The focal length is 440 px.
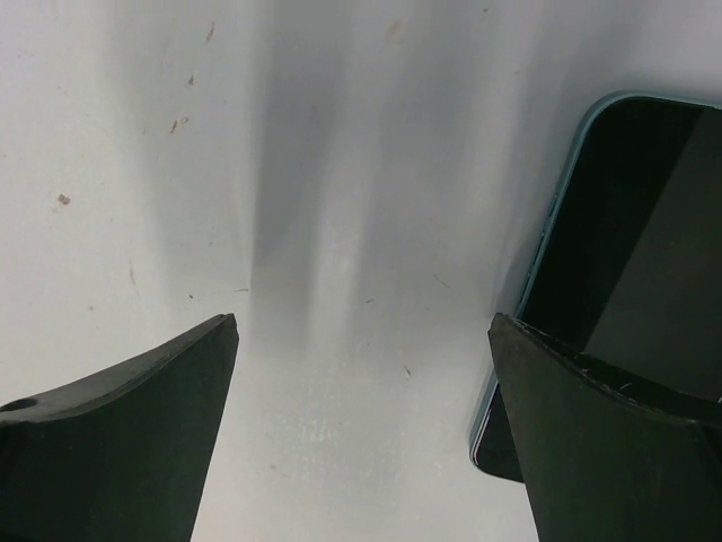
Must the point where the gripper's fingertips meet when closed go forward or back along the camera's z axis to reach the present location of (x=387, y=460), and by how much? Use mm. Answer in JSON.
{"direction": "forward", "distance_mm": 42}

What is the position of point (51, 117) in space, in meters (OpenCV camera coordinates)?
(-0.108, -0.054, 0.150)

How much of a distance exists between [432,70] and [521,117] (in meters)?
0.03

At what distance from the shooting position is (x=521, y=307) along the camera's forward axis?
0.15m

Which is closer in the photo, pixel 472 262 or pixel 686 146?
pixel 686 146

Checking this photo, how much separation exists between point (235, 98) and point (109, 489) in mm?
110

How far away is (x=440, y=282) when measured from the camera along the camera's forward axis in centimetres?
15.1

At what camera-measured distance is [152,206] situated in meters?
0.16

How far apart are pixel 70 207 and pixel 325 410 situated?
12.7 centimetres

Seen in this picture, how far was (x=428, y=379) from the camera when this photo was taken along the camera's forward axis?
16.9 cm

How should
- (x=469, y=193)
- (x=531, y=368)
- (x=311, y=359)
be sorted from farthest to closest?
(x=311, y=359) → (x=469, y=193) → (x=531, y=368)

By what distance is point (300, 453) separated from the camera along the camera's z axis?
19.9cm

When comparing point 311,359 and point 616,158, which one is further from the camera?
point 311,359

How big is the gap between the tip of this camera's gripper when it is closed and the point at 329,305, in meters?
0.02

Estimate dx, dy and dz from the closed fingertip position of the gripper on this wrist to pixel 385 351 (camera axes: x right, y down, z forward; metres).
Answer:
(0.008, 0.012, 0.018)

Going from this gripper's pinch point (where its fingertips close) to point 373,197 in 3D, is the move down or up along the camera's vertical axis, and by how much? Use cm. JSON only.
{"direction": "up", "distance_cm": 4.2}

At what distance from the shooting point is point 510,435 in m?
0.17

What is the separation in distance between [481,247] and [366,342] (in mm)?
56

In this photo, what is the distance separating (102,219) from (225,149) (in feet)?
0.20

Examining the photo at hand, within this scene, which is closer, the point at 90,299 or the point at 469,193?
the point at 469,193

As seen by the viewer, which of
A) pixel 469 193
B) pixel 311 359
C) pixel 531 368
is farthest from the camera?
pixel 311 359

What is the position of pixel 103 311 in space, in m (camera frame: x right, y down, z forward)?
(-0.110, 0.015, 0.183)

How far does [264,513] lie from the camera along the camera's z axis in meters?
0.22

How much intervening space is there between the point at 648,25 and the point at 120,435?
0.15m

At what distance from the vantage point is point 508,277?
146 mm

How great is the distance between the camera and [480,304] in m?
0.15

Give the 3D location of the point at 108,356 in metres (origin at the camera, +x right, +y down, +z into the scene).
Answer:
(-0.114, 0.036, 0.193)
